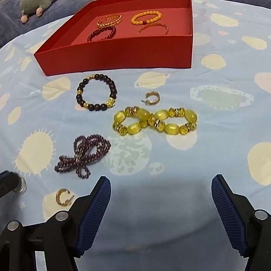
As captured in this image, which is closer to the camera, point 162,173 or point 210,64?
point 162,173

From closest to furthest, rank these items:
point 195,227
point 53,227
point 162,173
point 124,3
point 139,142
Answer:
1. point 53,227
2. point 195,227
3. point 162,173
4. point 139,142
5. point 124,3

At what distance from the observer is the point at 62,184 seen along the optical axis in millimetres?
168

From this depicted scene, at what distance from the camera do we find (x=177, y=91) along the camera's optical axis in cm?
19.6

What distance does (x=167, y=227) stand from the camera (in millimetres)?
128

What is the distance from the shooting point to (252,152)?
0.142 meters

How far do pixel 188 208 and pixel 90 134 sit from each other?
12.1 cm

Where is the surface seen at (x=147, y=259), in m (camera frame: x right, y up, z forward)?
(0.006, -0.096, 0.118)

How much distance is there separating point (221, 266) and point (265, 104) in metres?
0.171

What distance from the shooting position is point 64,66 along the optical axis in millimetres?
251

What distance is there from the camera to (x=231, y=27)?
0.257m

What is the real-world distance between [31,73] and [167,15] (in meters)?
0.293

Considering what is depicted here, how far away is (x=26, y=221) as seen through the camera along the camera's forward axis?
0.505 feet

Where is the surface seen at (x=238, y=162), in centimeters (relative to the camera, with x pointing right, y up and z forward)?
(8.9, -2.4, 14.1)

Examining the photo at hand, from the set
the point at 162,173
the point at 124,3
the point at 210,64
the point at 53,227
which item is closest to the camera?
the point at 53,227

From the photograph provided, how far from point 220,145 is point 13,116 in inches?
11.55

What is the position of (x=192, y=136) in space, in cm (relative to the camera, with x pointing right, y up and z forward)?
(5.3, -0.1, 16.4)

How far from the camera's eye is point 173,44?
0.186 meters

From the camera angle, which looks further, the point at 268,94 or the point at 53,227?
the point at 268,94

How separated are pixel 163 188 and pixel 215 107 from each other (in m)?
0.099

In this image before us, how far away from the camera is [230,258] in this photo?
102 millimetres

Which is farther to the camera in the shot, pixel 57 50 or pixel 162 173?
pixel 57 50

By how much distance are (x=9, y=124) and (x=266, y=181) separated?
13.36 inches
